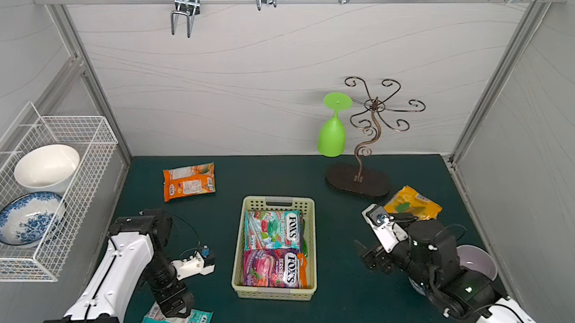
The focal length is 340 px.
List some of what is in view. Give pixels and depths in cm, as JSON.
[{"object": "teal Fox's mint candy bag", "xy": [265, 230], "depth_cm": 97.0}, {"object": "pale green plastic basket", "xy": [275, 247], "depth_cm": 94.2}, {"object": "orange Fox's candy bag", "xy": [181, 181], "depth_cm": 114.7}, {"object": "purple Fox's berries candy bag", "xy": [274, 268], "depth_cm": 90.7}, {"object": "white bowl", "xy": [43, 167], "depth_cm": 72.3}, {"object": "dark bronze cup tree stand", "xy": [355, 181], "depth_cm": 117.4}]
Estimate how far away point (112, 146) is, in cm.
80.7
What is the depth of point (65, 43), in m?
0.910
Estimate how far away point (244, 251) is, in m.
0.947
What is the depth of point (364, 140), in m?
1.016
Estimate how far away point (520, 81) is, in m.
0.972
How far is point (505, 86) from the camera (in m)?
1.031
